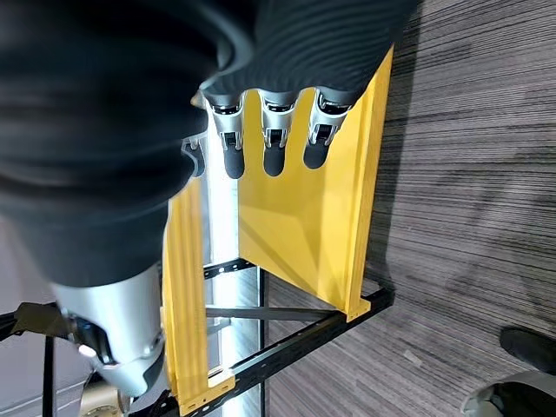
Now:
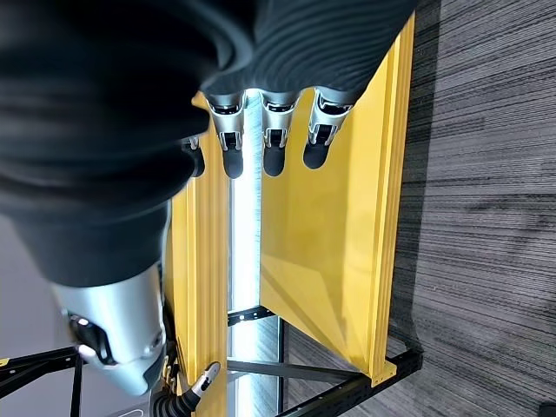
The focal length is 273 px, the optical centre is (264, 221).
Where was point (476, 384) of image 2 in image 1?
[443, 315]
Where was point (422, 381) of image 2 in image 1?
[393, 316]
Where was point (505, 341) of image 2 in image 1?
[472, 274]
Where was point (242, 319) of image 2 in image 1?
[222, 271]
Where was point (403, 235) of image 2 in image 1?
[382, 178]
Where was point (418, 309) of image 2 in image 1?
[392, 250]
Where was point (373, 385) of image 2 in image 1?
[348, 320]
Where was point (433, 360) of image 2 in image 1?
[405, 297]
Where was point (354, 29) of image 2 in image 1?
on the gripper
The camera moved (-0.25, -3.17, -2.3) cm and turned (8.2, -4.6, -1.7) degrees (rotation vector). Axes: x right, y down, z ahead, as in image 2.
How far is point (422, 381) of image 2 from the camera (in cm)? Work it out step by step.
Same point in image 1: (393, 316)
Lens distortion: small
Corrected for the turn = (393, 316) rotated by (-8.2, 4.6, 1.7) degrees = (427, 373)
Disparity in y = 373 − 381 = -8 px, too small to triangulate
Estimated depth ≈ 57.6 cm
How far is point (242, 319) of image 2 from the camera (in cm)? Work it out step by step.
Same point in image 1: (222, 271)
Lens distortion: small
Corrected for the turn = (222, 271) rotated by (-8.2, 4.6, 1.7) degrees = (241, 311)
Disparity in y = 311 − 319 = -8 px, too small to triangulate
Estimated depth ≈ 83.7 cm
